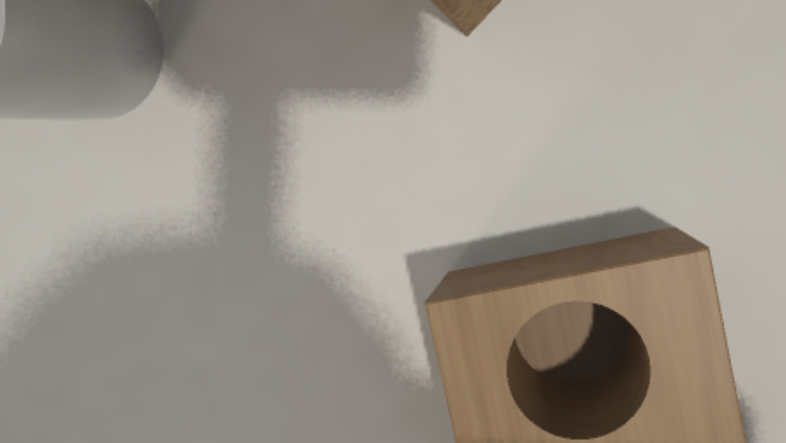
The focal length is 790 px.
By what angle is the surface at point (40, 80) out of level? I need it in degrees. 90
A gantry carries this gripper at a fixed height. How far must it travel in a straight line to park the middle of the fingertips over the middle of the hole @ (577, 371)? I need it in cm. 4.6
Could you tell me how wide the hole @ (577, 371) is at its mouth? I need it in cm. 2.9
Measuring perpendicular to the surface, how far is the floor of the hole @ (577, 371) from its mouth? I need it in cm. 4.0
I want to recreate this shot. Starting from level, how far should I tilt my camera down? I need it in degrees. 78
